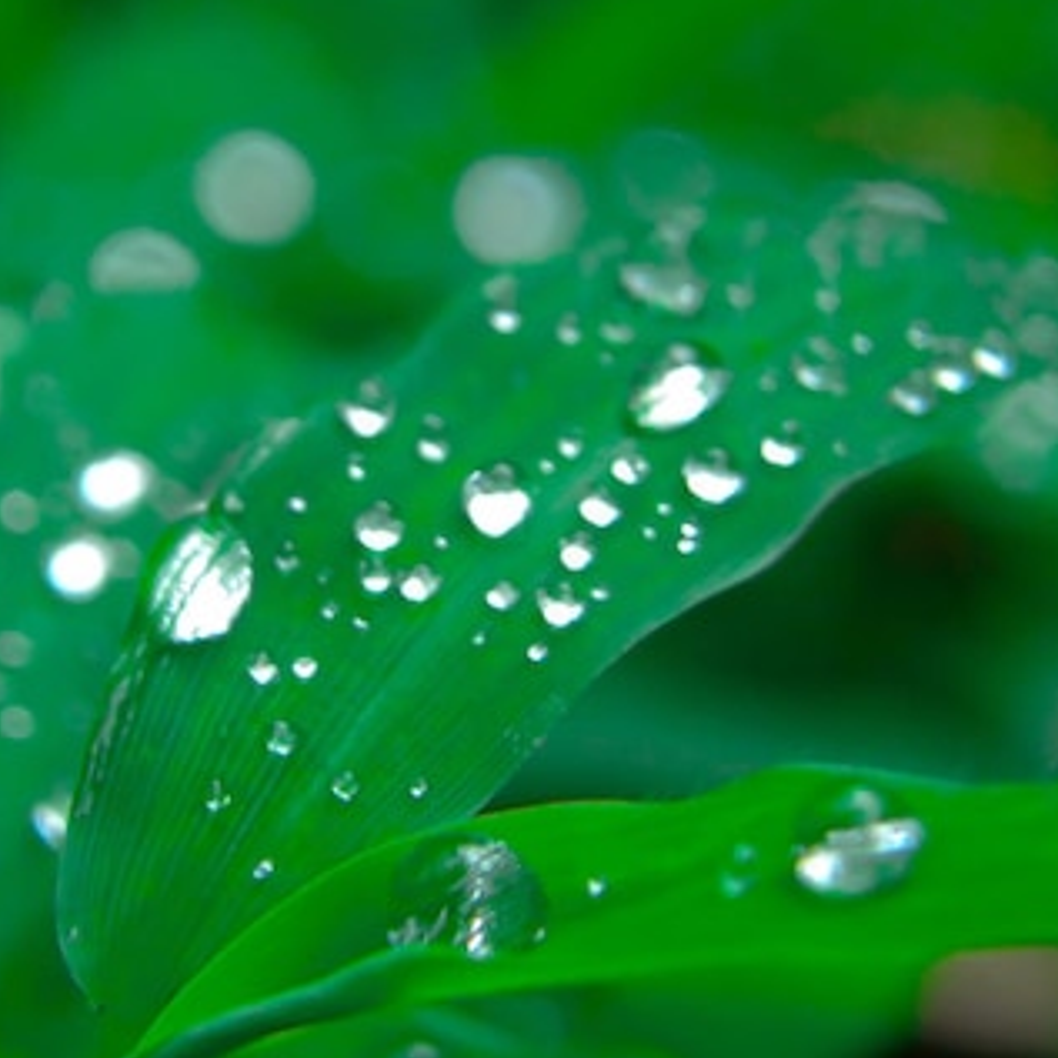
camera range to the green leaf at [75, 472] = 11.2 cm
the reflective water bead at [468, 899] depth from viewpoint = 7.8 cm
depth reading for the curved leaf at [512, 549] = 8.6 cm
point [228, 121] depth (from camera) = 15.7 cm
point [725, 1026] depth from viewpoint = 12.6 cm
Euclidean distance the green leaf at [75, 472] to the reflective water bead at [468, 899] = 3.8 cm
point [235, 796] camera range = 8.2 cm
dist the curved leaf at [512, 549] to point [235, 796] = 1.1 cm
